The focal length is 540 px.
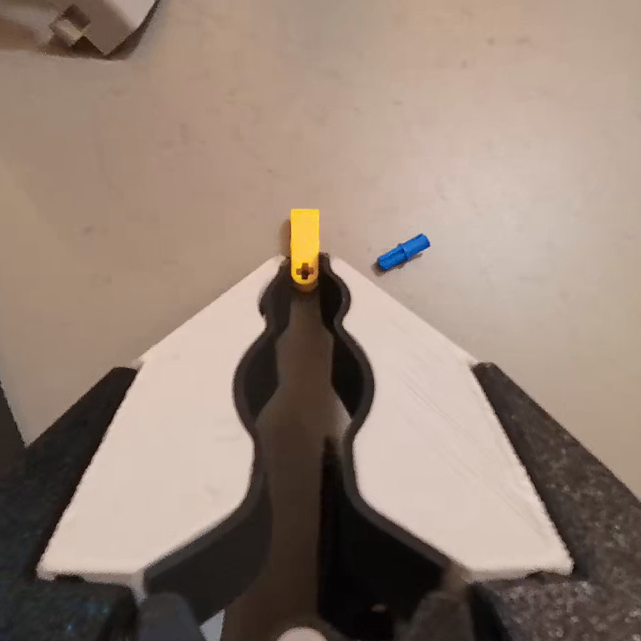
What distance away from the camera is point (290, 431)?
0.481 ft

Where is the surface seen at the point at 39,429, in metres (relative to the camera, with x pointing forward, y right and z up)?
(0.140, -0.074, -0.029)

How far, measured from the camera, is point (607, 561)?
6.5cm

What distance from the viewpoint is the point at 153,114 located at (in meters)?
0.161

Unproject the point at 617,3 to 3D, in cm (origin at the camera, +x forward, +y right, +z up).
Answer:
(18.4, 10.0, 10.8)

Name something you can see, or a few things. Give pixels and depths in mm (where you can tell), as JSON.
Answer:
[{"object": "yellow connector", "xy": [304, 248]}, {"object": "loose blue pin", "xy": [403, 251], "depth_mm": 155}]

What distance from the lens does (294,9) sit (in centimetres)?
17.3

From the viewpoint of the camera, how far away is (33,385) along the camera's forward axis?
14.2cm

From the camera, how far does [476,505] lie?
7.1cm

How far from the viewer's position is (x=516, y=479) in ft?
0.246

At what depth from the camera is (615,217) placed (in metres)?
0.169
